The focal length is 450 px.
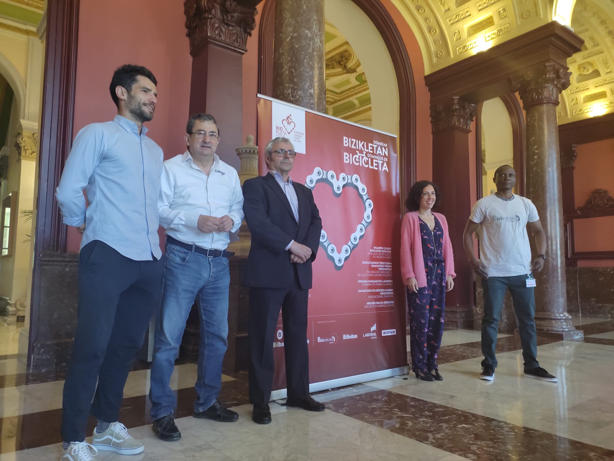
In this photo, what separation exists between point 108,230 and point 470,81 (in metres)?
6.78

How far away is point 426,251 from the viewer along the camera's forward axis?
3371mm

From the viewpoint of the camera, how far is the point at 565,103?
34.1ft

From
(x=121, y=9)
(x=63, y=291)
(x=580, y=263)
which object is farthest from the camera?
(x=580, y=263)

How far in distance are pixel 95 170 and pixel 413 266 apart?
2.27m

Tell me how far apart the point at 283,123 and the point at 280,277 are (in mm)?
1015

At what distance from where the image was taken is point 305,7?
3.79 meters

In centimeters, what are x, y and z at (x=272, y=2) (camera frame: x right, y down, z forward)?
(-43, -287, 570)

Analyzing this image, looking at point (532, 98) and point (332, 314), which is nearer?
point (332, 314)

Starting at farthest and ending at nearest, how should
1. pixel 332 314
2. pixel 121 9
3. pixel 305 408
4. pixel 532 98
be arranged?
pixel 532 98 > pixel 121 9 > pixel 332 314 > pixel 305 408

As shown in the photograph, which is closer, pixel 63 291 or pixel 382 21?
pixel 63 291

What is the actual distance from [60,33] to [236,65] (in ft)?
5.17

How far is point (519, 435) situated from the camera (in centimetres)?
214

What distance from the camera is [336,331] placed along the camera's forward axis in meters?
3.04

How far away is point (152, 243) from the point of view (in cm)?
194

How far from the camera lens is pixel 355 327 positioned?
3.16m

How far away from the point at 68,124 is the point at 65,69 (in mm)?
489

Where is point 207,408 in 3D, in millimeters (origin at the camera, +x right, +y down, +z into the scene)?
(-514, 922, 2344)

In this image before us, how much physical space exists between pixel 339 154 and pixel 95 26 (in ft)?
9.06

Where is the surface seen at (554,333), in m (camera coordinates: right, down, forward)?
(3.13, 1.30, 5.71)

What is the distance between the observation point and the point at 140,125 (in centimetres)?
204

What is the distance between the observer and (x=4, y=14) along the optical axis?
7.24m
